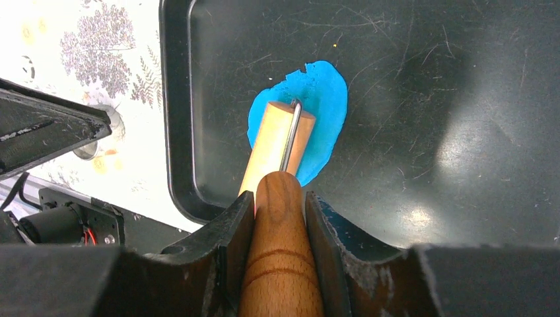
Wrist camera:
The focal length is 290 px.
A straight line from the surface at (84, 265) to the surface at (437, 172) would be 23 cm long.
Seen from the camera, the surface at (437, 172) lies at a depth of 21 cm.
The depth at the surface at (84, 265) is 3 cm.
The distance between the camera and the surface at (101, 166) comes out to 39 cm.
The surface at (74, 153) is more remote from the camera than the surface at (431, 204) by 17 cm.
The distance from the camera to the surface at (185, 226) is 34 cm.
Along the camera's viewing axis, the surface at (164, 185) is 34 cm out.
